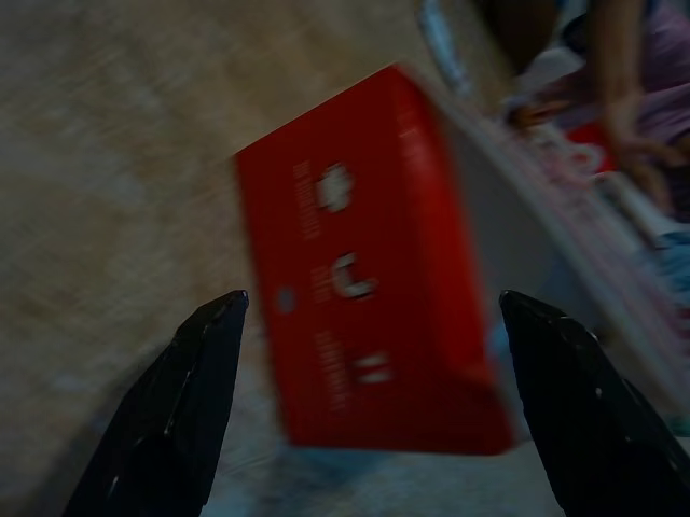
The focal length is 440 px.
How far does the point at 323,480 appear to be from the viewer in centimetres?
15.7

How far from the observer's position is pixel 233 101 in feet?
0.614

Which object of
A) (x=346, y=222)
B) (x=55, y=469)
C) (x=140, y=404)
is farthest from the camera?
(x=346, y=222)

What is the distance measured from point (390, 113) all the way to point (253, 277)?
0.083 meters

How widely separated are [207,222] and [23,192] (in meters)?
0.055

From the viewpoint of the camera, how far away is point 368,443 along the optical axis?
13.2 centimetres

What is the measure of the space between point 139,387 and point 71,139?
3.64 inches

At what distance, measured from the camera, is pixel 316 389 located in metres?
0.142

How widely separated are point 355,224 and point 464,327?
4.3 centimetres

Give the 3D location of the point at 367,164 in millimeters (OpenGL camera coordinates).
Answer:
(5, 25, -119)

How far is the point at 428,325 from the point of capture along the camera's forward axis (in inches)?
4.70

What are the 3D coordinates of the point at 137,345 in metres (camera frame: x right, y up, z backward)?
(-0.060, -0.025, -0.125)

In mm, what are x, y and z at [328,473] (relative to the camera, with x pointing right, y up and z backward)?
(-7, -79, -160)

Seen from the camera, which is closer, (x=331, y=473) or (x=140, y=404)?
(x=140, y=404)

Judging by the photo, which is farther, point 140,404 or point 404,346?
point 404,346

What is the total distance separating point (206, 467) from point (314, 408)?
0.066 m

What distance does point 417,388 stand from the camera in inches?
4.76

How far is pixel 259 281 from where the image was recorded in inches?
6.32

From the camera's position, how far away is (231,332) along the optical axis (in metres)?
0.096

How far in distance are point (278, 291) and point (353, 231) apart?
0.038m

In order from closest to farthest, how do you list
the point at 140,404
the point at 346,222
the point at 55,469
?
the point at 140,404 → the point at 55,469 → the point at 346,222

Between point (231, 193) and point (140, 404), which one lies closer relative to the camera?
point (140, 404)

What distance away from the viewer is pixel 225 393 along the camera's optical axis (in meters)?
0.092
